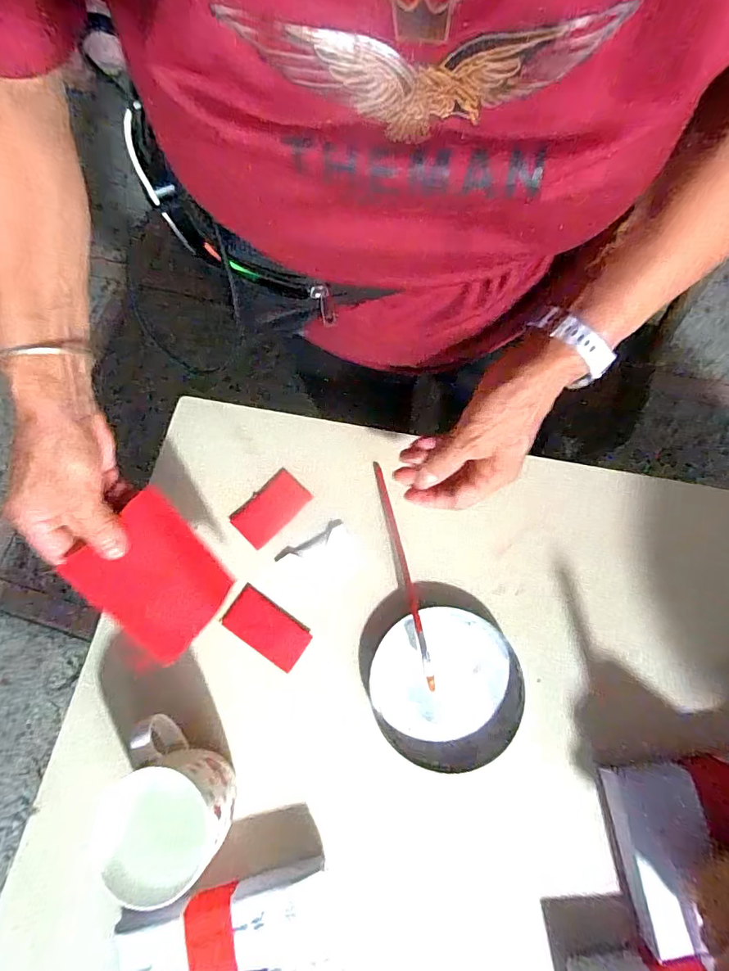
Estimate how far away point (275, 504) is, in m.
0.453
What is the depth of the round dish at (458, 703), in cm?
40.2
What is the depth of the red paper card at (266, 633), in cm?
42.9
